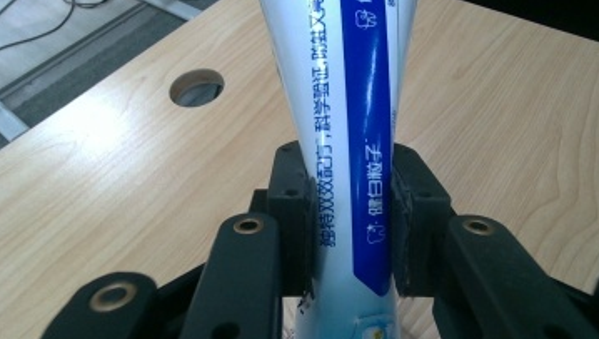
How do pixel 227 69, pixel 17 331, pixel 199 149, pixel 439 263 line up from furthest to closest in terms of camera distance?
pixel 227 69 → pixel 199 149 → pixel 17 331 → pixel 439 263

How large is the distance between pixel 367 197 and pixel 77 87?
4.782 feet

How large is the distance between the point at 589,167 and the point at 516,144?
0.166 ft

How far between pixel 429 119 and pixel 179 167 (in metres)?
0.198

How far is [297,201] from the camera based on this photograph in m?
0.082

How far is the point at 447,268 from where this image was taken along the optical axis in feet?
0.249

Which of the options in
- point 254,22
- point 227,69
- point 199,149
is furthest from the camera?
point 254,22

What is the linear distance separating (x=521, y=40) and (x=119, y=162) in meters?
0.367

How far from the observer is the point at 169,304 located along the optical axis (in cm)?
6.9

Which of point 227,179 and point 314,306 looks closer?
point 314,306

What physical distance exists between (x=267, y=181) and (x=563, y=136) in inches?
8.85

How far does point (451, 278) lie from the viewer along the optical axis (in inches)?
2.92

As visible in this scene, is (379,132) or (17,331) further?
(17,331)

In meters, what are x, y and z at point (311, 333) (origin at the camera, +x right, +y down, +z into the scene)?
(0.003, 0.042, 0.092)

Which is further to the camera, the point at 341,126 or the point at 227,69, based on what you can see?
the point at 227,69

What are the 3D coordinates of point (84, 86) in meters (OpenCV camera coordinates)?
(-0.737, -0.286, 1.289)

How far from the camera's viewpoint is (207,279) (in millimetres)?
62

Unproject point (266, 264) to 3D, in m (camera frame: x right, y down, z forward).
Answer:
(-0.006, 0.017, 0.065)

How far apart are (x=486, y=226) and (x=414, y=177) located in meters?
0.020

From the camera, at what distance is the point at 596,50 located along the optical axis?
31.1cm

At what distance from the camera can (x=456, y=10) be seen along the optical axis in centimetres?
36.0

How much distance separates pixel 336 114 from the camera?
0.088 metres

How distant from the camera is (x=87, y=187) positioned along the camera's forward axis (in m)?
0.278
